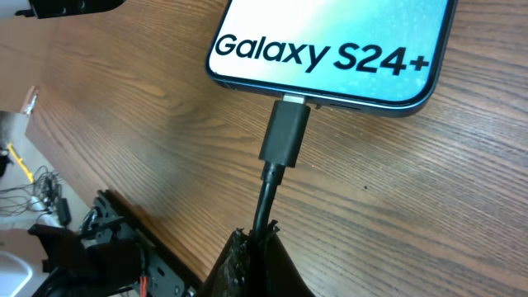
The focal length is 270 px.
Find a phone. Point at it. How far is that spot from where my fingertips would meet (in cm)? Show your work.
Where the fingertips would meet: at (260, 245), depth ≈ 9.5 cm
Phone: at (347, 53), depth ≈ 7.9 cm
Ahead = object depth - fingertip depth = 7.9 - 9.5 = -1.6 cm
Right of the fingertips ≈ 2.6 cm
Down from the fingertips ≈ -6.3 cm
Distance = sqrt(ahead^2 + right^2 + down^2) = sqrt((-1.6)^2 + 2.6^2 + (-6.3)^2) = 7.0 cm
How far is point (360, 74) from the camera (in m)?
0.076
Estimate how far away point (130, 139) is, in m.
0.463
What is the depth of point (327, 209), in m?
0.282
